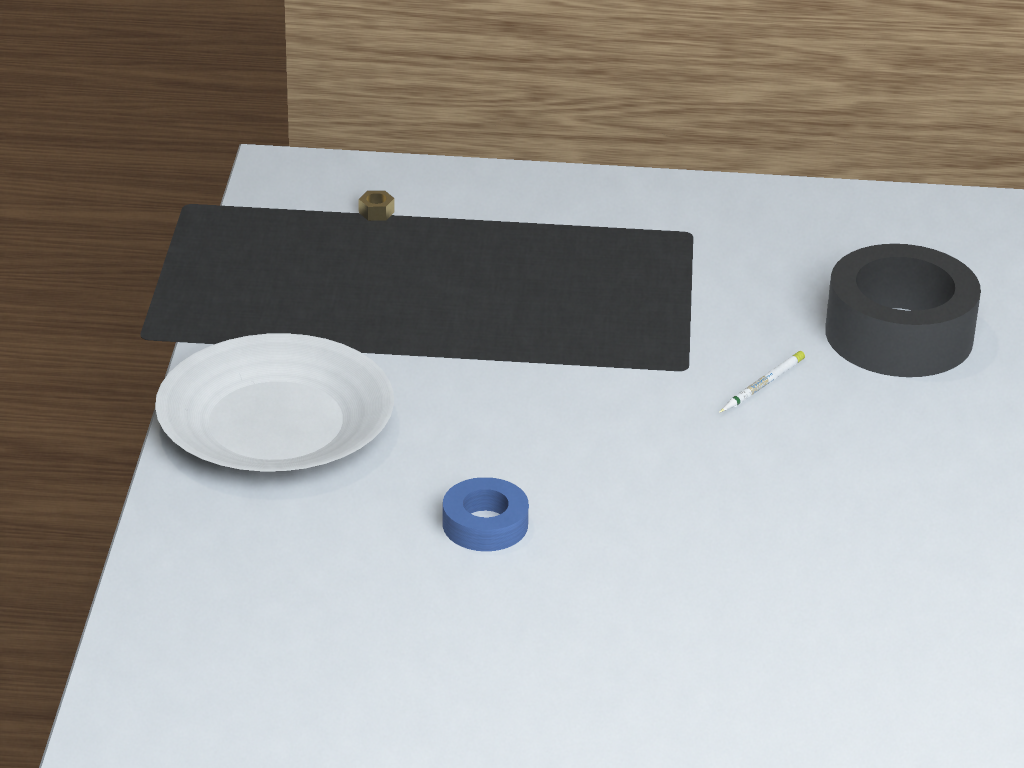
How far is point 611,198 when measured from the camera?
7.385 ft

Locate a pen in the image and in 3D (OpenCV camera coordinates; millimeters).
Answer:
(764, 380), at (190, -3, 2027)

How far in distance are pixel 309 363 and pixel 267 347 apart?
0.035m

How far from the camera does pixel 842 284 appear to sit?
6.763 ft

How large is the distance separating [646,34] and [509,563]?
0.878m

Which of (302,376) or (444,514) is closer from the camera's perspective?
(444,514)

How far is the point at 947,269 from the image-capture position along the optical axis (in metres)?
2.082

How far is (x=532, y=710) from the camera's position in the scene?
5.672ft

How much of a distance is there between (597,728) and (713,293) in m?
0.521

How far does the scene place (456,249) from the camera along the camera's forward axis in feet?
7.150

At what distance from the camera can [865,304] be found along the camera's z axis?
6.690 ft

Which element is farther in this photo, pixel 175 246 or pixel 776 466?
pixel 175 246

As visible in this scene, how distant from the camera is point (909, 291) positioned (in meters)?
2.112

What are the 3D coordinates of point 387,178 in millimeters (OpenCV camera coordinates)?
(-105, -174, 2270)

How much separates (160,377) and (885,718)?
6.207 feet

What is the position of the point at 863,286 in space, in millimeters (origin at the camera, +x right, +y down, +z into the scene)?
(274, -76, 2097)

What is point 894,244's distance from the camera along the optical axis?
2110mm

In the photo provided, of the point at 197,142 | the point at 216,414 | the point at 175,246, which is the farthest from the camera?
the point at 197,142
